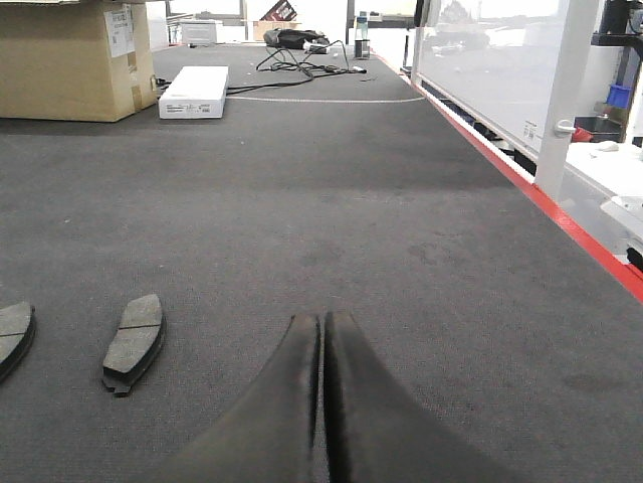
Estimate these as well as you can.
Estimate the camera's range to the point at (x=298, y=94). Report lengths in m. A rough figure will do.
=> 1.52 m.
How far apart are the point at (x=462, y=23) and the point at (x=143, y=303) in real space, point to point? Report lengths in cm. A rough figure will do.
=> 116 cm.
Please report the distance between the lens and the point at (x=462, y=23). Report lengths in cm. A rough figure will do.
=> 129 cm.
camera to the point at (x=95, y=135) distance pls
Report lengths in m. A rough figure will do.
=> 1.01 m.
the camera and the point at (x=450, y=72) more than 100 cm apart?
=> Yes.
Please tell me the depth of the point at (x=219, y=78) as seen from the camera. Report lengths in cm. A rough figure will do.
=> 139 cm.
